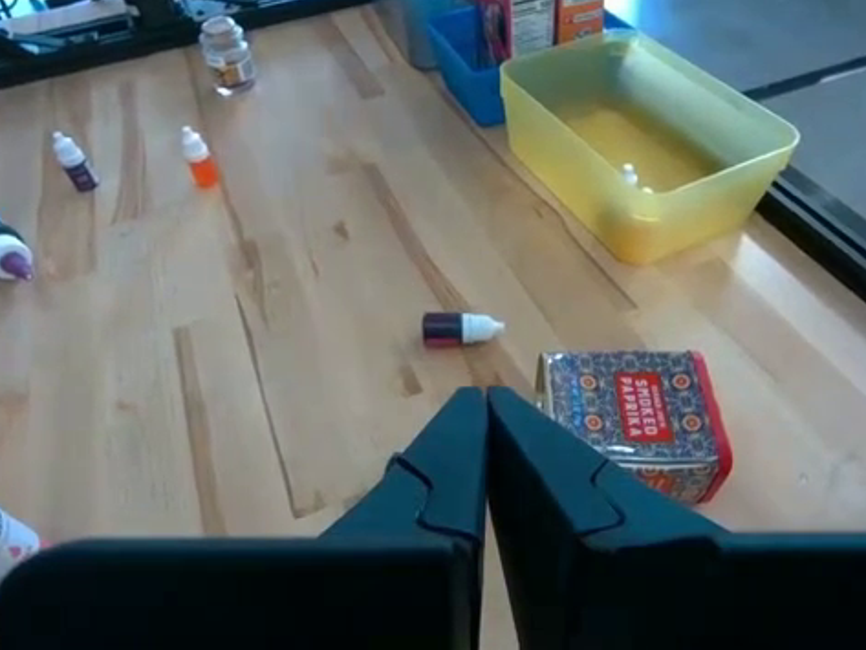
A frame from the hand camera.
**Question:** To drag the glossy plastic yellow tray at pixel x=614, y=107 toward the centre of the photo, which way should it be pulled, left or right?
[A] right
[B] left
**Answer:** B

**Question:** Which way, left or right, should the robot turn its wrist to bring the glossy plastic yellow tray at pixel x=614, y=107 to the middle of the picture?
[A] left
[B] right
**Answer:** B

